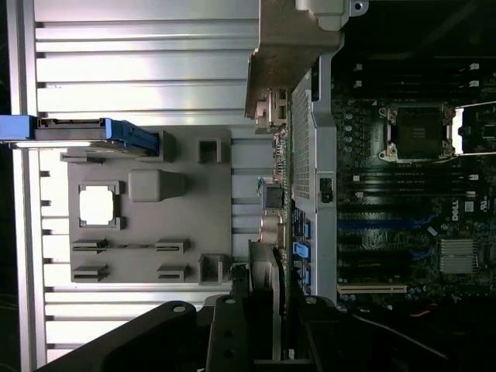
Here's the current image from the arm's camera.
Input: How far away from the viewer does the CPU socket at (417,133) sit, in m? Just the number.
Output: 0.385
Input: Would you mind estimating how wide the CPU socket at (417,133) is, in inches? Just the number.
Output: 3.3
